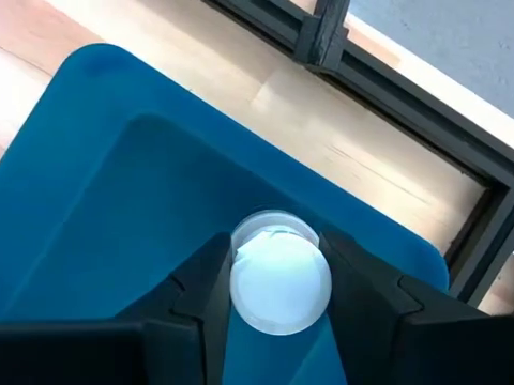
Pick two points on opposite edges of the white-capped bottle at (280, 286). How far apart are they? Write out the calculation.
Actual span ≈ 3.7 cm
Opposite edges: (280, 211), (280, 335)
Span in pixels = 335 − 211 = 124 px
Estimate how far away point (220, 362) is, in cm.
8.1
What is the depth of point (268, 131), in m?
0.21
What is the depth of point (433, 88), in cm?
21.1
